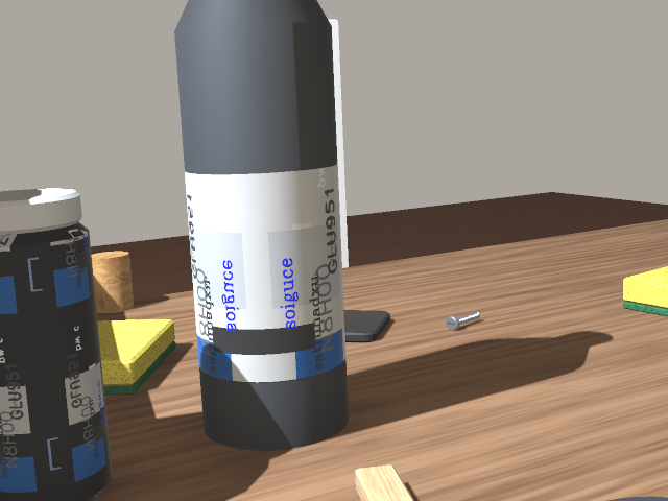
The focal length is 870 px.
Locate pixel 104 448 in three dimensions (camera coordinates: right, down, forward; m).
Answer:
(-0.115, 0.099, 0.438)

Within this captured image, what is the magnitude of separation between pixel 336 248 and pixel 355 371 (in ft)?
0.50

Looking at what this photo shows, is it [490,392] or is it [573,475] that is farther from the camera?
[490,392]

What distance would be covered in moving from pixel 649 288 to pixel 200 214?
1.407ft

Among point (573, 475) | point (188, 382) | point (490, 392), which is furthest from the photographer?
point (188, 382)

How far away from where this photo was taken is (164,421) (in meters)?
0.54

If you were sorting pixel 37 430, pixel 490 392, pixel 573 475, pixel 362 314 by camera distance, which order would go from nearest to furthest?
pixel 37 430 → pixel 573 475 → pixel 490 392 → pixel 362 314

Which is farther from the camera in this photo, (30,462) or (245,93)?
(245,93)

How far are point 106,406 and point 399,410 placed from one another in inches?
7.54

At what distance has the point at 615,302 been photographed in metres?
0.78

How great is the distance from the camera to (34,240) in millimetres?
396

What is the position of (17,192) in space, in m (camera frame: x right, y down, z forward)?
(-0.156, -0.029, 0.431)

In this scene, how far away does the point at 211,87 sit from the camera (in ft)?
1.51

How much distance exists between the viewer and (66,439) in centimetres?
41.5

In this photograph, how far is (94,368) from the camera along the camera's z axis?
0.43 meters

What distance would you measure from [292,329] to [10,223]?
0.525 ft

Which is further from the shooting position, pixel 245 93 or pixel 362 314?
pixel 362 314

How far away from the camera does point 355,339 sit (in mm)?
692

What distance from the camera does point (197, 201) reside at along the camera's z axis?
0.48 m

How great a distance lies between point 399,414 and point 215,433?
0.11 metres

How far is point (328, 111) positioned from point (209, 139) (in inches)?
2.66

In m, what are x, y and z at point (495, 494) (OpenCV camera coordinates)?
(0.078, 0.118, 0.424)

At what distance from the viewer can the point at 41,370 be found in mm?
404
